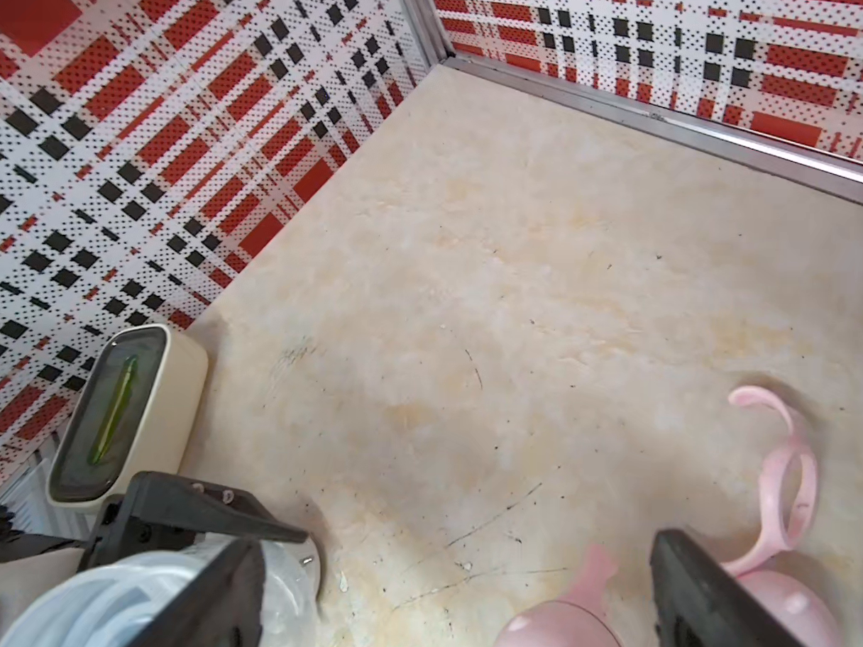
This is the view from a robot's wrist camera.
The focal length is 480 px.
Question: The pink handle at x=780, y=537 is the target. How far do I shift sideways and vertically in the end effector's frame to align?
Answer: right 0.224 m, down 0.192 m

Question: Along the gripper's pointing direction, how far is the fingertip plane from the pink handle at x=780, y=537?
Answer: approximately 0.166 m

